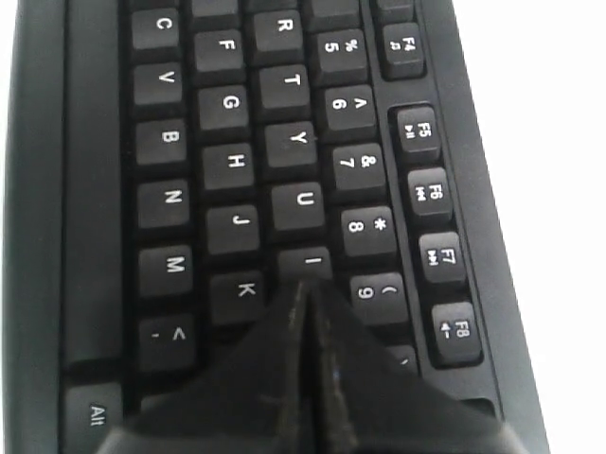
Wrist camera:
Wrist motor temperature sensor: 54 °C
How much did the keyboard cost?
I can't tell the keyboard's price from the photo.
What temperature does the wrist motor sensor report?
54 °C
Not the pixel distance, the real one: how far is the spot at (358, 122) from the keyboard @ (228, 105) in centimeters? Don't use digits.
Four centimetres
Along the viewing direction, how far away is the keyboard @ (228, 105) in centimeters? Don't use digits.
Fourteen centimetres
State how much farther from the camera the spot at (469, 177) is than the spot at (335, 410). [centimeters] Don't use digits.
Eight centimetres
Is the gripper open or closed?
It looks closed.
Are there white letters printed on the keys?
Yes, there are.
